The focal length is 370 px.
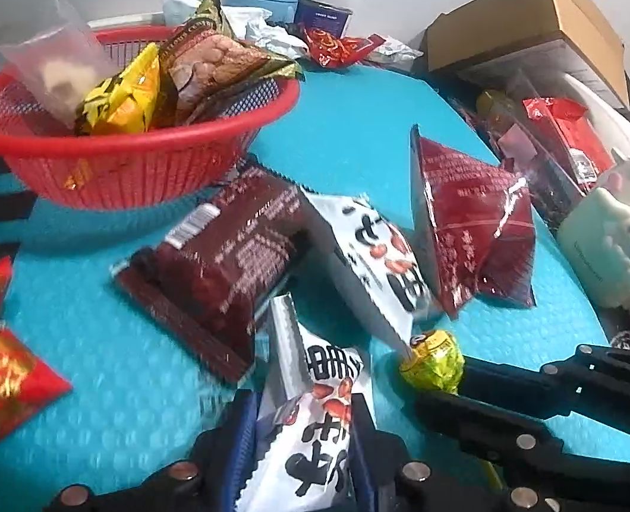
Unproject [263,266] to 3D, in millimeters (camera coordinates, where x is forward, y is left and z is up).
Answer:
(136, 19, -4)

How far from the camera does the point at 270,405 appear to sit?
10.5cm

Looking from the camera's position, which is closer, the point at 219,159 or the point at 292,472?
the point at 292,472

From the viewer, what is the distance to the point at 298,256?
149mm

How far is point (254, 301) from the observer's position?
12.8cm

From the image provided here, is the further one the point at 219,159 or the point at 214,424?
the point at 219,159

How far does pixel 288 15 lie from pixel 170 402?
0.423 metres

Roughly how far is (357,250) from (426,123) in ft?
0.812

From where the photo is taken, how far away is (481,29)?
37.2 cm

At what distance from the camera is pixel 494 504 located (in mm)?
60

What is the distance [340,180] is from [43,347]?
7.42 inches

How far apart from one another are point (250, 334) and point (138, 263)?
0.051m

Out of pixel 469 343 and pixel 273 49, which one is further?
pixel 273 49

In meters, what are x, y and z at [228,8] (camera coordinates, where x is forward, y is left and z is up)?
(0.326, 0.088, 0.277)

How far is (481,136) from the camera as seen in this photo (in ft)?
1.217

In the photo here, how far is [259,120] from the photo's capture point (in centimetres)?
14.1

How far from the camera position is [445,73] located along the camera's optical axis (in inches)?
18.35

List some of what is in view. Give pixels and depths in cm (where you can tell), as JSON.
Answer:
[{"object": "pale green plush bottle", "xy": [619, 251]}, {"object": "white peanut packet", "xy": [309, 441], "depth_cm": 8.6}, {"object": "cardboard box", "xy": [523, 25]}, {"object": "red basket", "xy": [131, 144], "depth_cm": 10.8}, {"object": "dark brown packet", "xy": [226, 269], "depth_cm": 12.9}]
